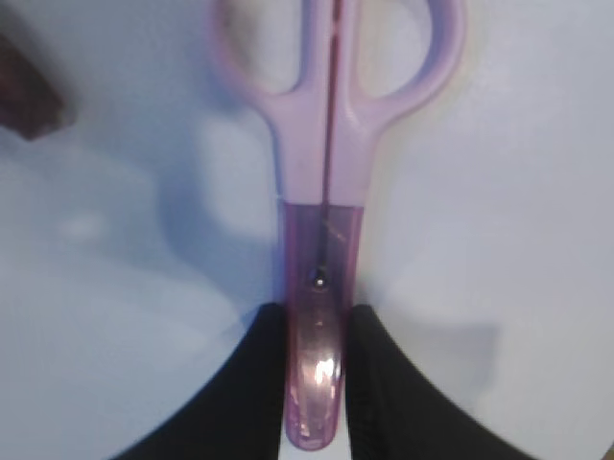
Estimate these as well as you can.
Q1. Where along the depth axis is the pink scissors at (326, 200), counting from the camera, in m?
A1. 0.107 meters

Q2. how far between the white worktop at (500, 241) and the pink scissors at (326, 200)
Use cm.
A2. 4.4 centimeters

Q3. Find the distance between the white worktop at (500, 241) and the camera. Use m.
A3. 0.115 meters

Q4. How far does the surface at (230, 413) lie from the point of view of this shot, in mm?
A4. 73 millimeters

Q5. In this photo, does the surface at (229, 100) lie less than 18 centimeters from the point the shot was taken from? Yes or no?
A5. yes

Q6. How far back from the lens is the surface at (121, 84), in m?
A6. 0.102 meters

